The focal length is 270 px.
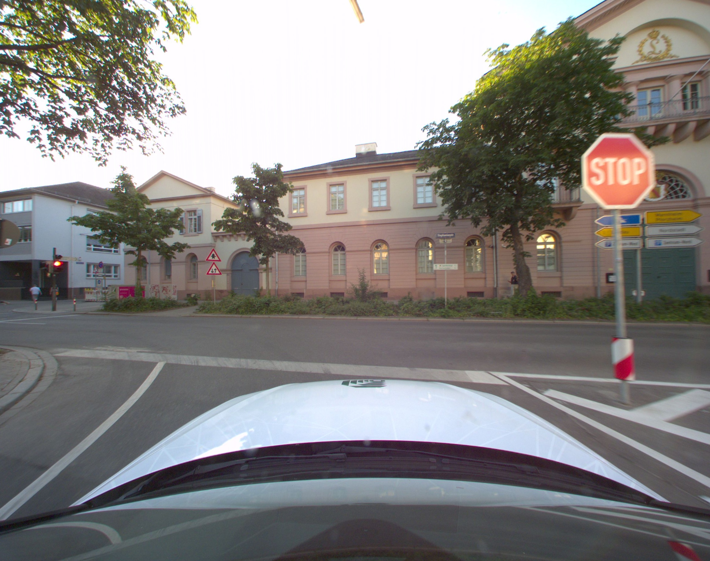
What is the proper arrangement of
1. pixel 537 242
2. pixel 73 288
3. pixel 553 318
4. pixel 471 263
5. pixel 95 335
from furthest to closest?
pixel 73 288
pixel 471 263
pixel 537 242
pixel 553 318
pixel 95 335

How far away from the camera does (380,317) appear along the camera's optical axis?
1135cm

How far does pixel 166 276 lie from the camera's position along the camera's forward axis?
23199mm

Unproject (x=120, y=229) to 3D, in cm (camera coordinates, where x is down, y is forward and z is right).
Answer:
(-271, 1486, -1340)

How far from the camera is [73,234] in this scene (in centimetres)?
2889

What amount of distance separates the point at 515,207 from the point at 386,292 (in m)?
9.57

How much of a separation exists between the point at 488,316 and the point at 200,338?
10149 mm

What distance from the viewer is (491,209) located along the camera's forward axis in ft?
36.5

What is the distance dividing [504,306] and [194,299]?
759 inches

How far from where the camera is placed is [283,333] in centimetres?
772

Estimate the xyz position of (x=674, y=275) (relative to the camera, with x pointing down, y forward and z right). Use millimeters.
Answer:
(-168, 14746, 17450)

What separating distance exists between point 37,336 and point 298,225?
14038 mm

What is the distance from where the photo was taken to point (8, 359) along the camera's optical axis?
510 cm

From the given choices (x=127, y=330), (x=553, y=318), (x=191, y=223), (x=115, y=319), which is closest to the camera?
(x=127, y=330)

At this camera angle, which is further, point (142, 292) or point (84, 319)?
point (142, 292)

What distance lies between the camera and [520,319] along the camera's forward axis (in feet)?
33.3

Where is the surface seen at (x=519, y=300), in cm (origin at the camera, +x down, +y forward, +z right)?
(90, 1129, 678)

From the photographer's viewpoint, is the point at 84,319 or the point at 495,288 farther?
the point at 495,288

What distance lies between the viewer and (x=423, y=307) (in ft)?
40.8

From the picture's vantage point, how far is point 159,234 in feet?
50.9

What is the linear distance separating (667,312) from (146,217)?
2480 cm

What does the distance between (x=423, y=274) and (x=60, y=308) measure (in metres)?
24.1

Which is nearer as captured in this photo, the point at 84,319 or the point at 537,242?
the point at 84,319
